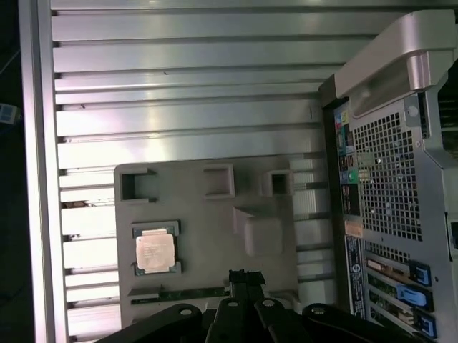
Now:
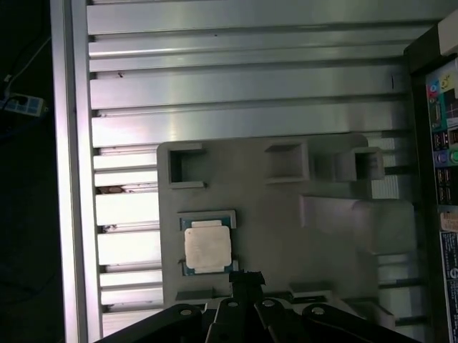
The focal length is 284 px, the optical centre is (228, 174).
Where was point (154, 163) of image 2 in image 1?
[112, 182]
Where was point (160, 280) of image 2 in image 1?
[117, 280]
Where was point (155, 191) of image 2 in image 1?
[113, 205]
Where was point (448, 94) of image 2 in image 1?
[345, 127]
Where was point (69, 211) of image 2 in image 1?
[38, 223]
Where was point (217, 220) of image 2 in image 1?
[163, 229]
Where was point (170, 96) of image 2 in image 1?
[126, 125]
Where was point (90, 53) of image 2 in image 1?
[56, 89]
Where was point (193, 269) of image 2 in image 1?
[143, 270]
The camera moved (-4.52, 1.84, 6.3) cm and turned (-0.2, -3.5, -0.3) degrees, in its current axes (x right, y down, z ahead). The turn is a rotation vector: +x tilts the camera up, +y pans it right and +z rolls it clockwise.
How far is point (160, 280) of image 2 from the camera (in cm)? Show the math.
In image 1: (117, 280)
Lens distortion: small
Without the rotation = (117, 280) rotated by (0.2, 3.5, 0.3) degrees = (136, 276)
Shift in x = 136 - 160 = -24 px
Pixels from centre = 136 - 228 = -92 px
Depth = (focal length * move right - pixels from centre * move ahead) / shift = (284 * (-4.52) - (-92) * 6.3) / (-24) = (-1283.68 - (-579.6)) / (-24) = -704.08 / (-24) = 29.3 cm
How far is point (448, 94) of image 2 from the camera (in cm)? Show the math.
In image 1: (345, 127)
Lens distortion: small
Without the rotation = (345, 127) rotated by (0.2, 3.5, 0.3) degrees = (366, 125)
Shift in x = 366 - 448 = -82 px
Pixels from centre = 366 - 228 = 138 px
Depth = (focal length * move right - pixels from centre * move ahead) / shift = (284 * (-4.52) - 138 * 6.3) / (-82) = (-1283.68 - 869.4) / (-82) = -2153.08 / (-82) = 26.3 cm
